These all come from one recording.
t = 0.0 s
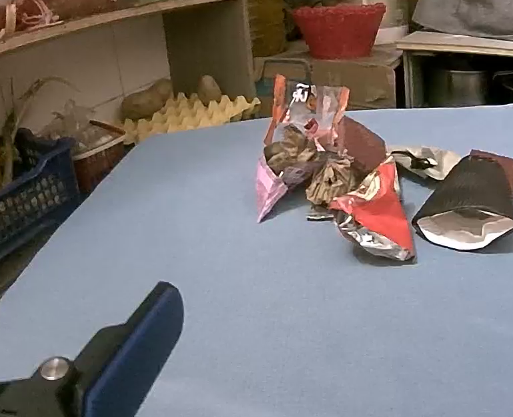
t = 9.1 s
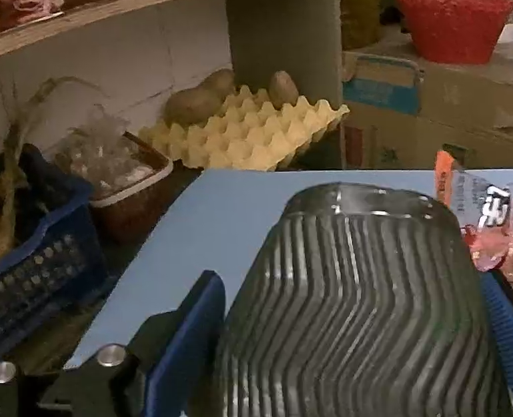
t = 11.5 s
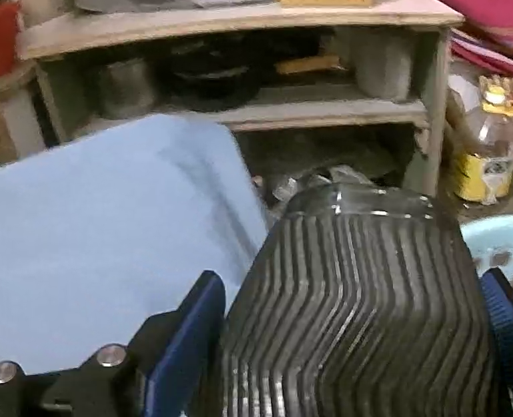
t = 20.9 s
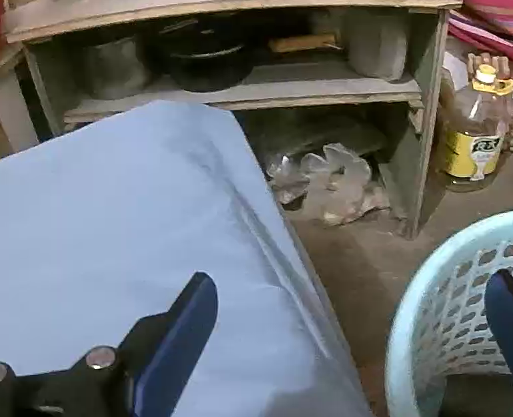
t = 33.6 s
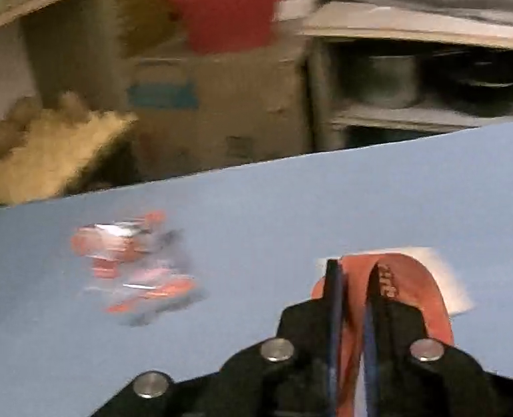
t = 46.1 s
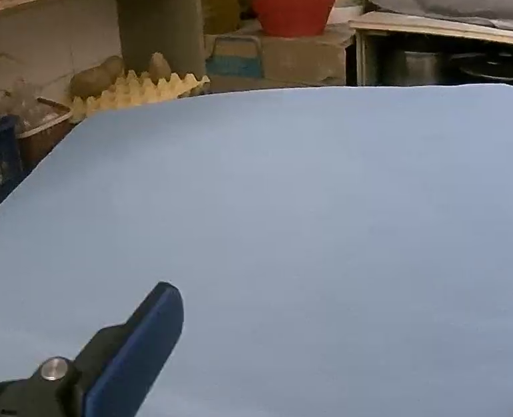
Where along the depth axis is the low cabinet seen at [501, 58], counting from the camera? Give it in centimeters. 84.0 centimeters
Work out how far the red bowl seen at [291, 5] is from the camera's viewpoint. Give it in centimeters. 83.8 centimeters
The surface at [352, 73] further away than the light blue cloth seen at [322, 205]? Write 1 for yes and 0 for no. 1
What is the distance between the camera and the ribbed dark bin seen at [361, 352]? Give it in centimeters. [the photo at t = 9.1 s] 8.1 centimeters
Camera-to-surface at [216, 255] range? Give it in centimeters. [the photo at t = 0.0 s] 36.3 centimeters
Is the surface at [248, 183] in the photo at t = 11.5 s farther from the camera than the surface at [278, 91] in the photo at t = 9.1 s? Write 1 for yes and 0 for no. 0
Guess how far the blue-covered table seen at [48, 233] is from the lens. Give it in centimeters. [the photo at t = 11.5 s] 31.7 centimeters
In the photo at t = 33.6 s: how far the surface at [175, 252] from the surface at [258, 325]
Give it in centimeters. 10.9 centimeters
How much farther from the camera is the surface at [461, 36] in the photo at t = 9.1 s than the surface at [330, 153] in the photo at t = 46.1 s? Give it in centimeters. 17.7 centimeters
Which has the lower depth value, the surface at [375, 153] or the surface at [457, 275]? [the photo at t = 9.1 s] the surface at [457, 275]
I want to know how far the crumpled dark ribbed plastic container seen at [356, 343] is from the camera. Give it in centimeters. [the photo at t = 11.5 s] 8.0 centimeters
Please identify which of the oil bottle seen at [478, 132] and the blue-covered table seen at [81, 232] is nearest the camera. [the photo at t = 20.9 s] the blue-covered table
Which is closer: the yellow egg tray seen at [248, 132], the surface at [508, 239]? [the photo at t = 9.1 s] the surface at [508, 239]
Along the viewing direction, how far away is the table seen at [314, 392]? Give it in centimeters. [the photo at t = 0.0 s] 22.3 centimeters
